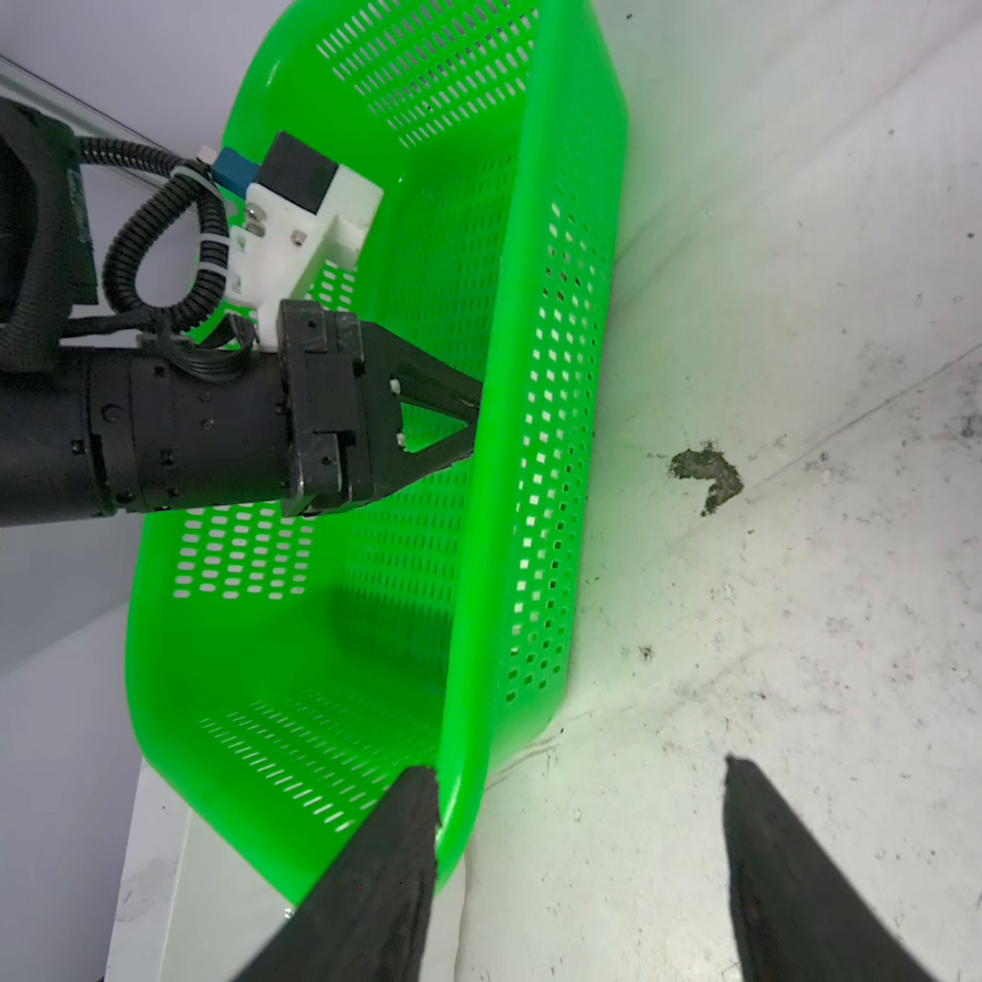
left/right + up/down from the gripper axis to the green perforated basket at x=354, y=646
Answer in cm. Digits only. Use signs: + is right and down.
[-12.9, 15.0]
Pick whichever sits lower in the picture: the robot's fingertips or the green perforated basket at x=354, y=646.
the robot's fingertips
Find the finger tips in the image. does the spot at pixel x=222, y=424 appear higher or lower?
higher
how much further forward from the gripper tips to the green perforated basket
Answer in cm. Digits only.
19.5
